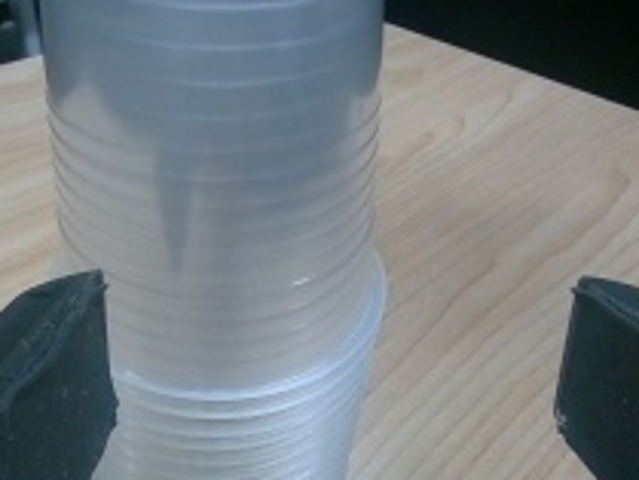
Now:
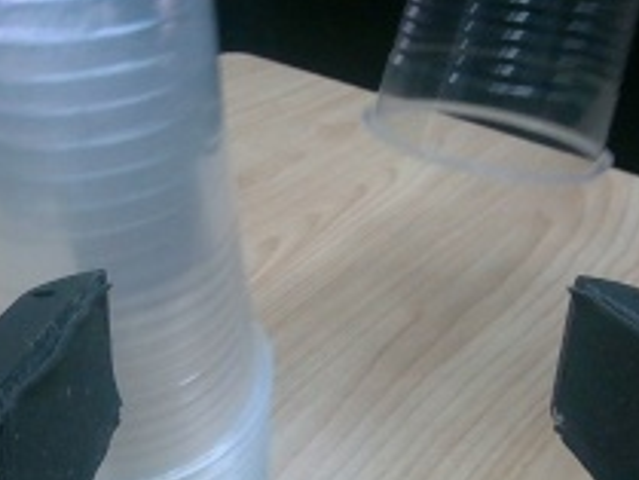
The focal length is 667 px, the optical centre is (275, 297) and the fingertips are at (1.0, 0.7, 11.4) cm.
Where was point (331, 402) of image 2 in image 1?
[402, 345]
